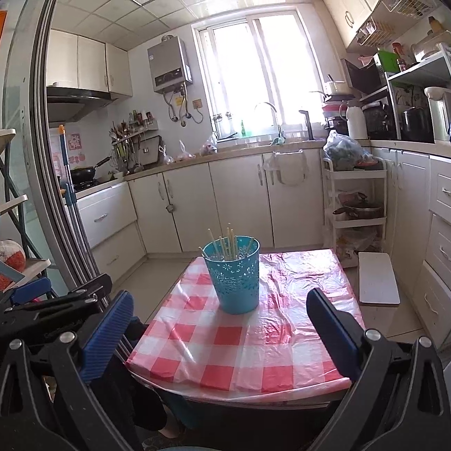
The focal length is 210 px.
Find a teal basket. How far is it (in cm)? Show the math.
Position in the image: (236, 278)
Opposite edges: (210, 275), (258, 275)
Size in pixels = 258 - 210 = 48 px
True size ~ 10.9 cm
Depth = focal length * true size / size in pixels = 210 * 10.9 / 48 = 47.7 cm
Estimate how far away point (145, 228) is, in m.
1.749
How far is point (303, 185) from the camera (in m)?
1.287
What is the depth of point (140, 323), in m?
0.803
